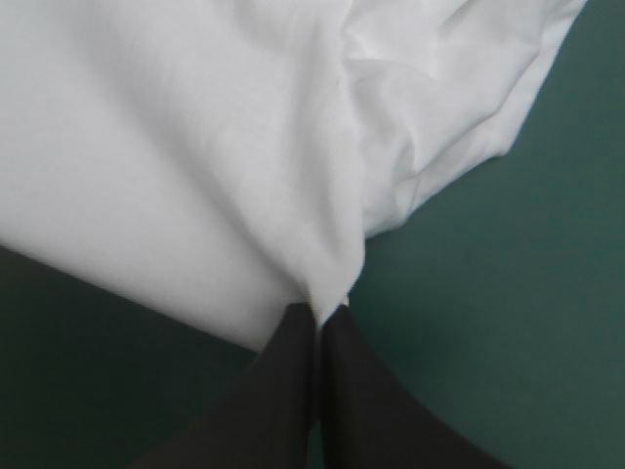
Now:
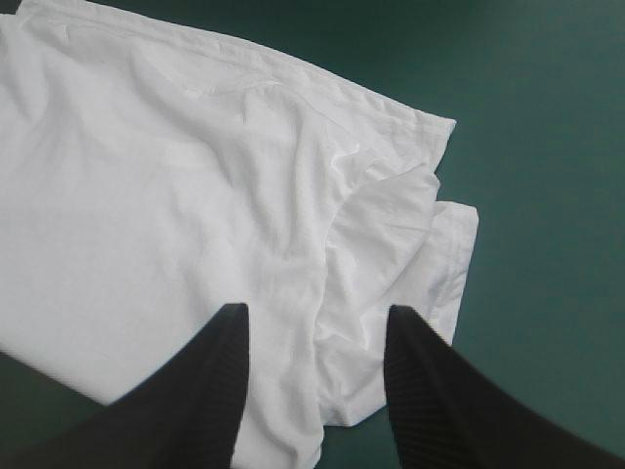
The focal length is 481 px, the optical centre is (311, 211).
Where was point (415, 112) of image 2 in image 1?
out of view
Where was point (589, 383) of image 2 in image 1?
out of view
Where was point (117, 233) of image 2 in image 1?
out of view
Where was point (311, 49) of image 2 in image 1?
out of view
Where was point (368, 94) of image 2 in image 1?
out of view
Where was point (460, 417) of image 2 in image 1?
on the gripper
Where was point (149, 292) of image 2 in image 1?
out of view
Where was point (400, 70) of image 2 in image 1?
out of view
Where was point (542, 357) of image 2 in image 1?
out of view
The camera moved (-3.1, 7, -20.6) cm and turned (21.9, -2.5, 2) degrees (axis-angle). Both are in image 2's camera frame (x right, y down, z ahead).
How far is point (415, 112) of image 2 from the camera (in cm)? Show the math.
In image 1: out of view, so can't triangulate
Depth ≈ 41.1 cm
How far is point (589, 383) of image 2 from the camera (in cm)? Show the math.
In image 1: out of view, so can't triangulate
Depth ≈ 30.7 cm
